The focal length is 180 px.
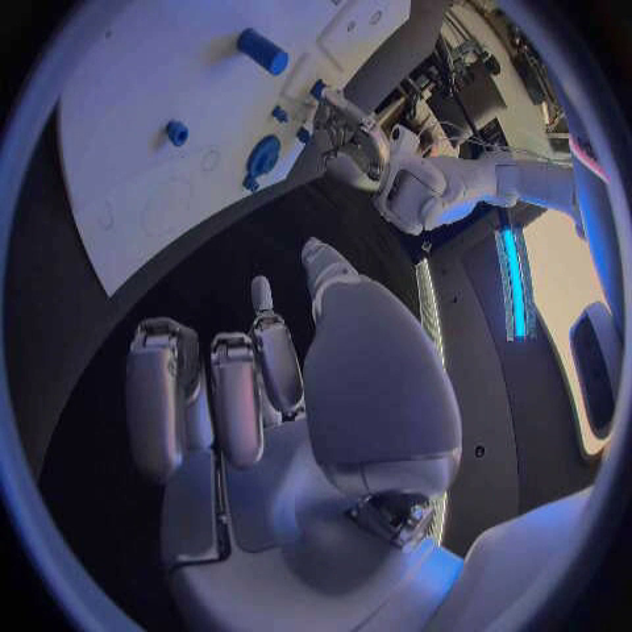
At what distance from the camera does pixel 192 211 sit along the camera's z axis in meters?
0.182

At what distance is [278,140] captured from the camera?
0.211 m

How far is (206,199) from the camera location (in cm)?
18.9

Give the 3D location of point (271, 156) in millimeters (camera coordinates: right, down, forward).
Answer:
(-58, -189, 218)

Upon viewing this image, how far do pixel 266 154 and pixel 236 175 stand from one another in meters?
0.050

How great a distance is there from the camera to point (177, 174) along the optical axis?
0.388ft

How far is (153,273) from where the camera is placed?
18.7cm

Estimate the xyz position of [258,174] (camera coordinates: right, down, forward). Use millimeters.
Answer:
(-81, -175, 233)

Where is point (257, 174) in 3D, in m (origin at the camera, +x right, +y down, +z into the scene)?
(-0.082, -0.173, 0.230)

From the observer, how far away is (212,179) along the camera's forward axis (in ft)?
0.569

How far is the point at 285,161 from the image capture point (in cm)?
30.4

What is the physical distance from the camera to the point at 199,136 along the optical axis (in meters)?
0.110

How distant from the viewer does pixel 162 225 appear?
0.145 m
